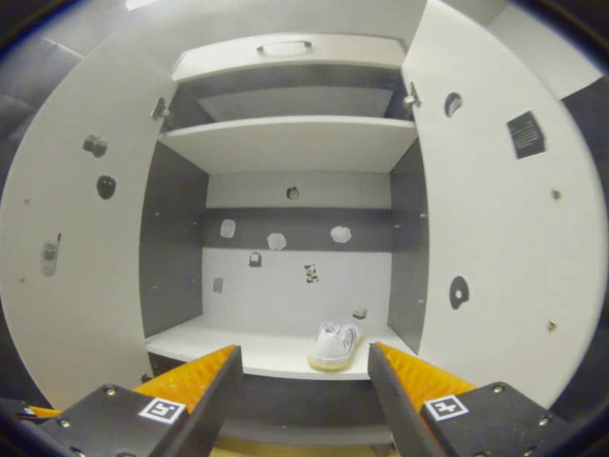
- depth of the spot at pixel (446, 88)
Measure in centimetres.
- Somewhere near 22.9 centimetres.
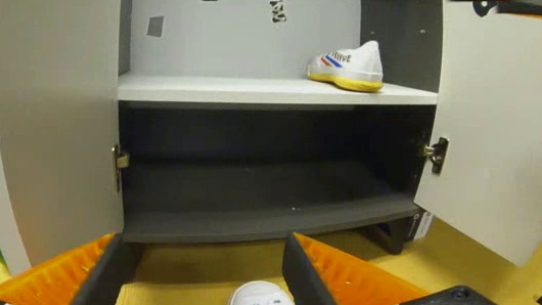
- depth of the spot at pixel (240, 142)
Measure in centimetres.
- Somewhere near 66.6 centimetres.
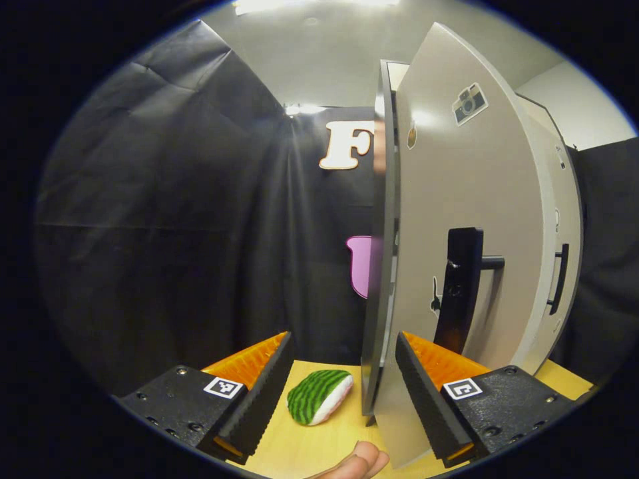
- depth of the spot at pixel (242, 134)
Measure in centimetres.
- Somewhere near 62.5 centimetres.
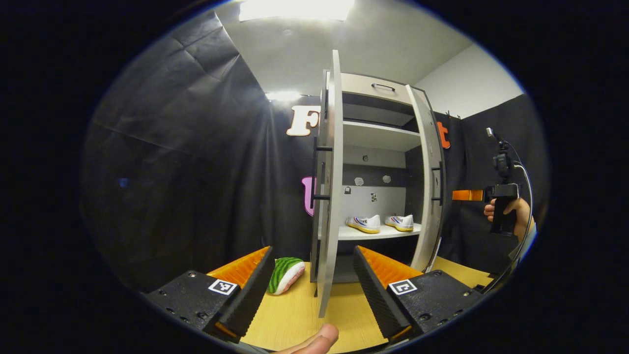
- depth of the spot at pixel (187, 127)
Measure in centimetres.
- Somewhere near 38.5 centimetres.
